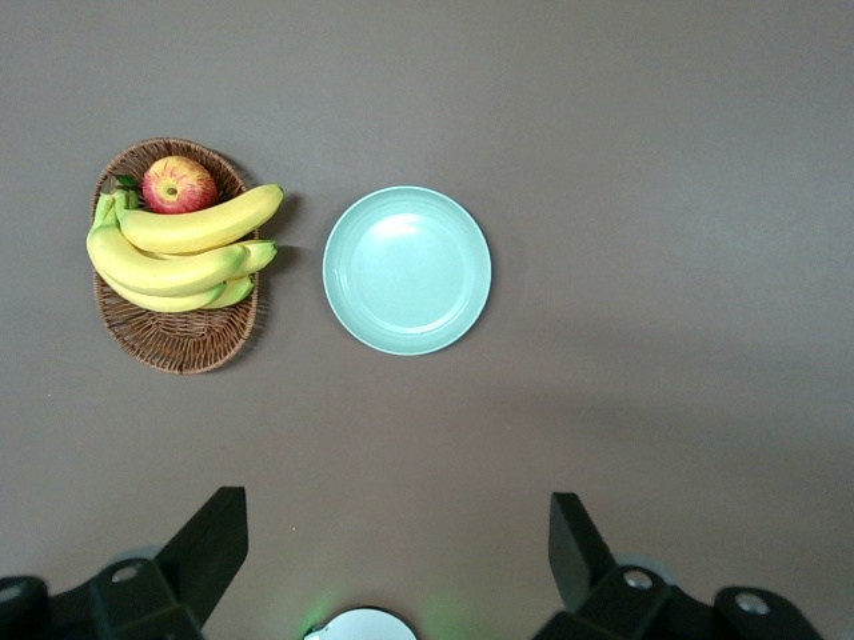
Q1. Could a parallel gripper set to 10 inches close around the empty mint-green plate?
A1. yes

Q2. Please estimate how far the empty mint-green plate near (407,271) lies from the brown wicker basket near (180,339).
A2. Around 12.0 inches.

